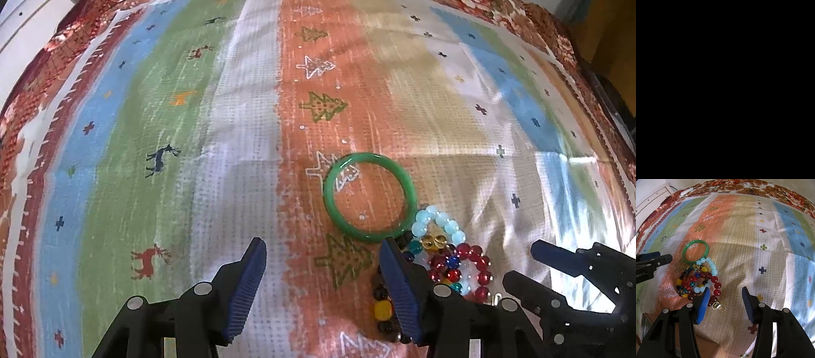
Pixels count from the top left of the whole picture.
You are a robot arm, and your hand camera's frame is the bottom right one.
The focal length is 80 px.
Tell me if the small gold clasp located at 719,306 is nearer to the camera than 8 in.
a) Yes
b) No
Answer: a)
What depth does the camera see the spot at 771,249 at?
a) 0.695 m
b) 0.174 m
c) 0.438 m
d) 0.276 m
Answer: b)
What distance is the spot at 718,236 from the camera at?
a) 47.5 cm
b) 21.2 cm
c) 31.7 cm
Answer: b)
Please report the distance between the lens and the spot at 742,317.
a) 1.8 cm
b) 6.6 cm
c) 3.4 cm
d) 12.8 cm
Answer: d)
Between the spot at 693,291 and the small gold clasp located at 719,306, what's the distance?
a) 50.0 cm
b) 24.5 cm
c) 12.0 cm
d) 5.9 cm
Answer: d)
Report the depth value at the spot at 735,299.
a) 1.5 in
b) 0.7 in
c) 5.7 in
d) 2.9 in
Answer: c)
